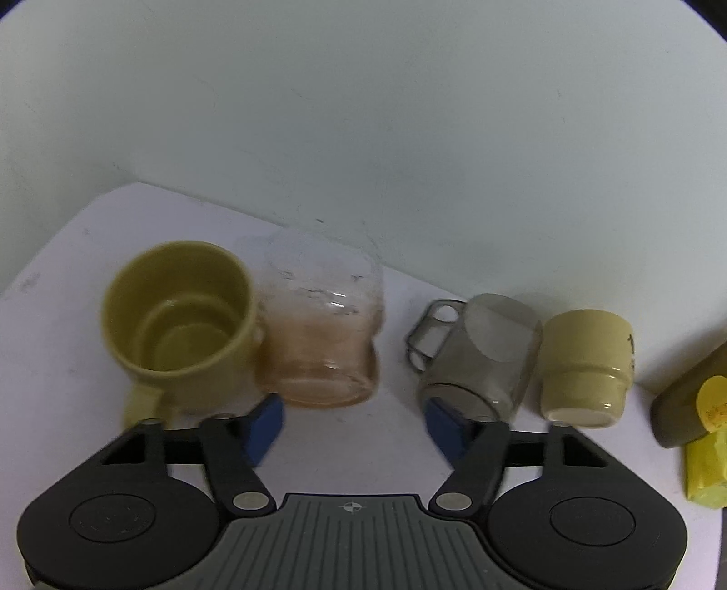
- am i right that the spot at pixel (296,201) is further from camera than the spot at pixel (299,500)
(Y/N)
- Y.
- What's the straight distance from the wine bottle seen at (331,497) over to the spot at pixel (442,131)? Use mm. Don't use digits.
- No wine bottle visible.
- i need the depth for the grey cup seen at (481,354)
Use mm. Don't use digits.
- Two hundred two millimetres.
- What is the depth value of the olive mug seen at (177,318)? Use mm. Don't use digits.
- Two hundred five millimetres.
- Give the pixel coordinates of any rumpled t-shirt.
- Not in this picture.
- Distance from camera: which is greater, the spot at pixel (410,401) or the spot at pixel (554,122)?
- The spot at pixel (410,401).
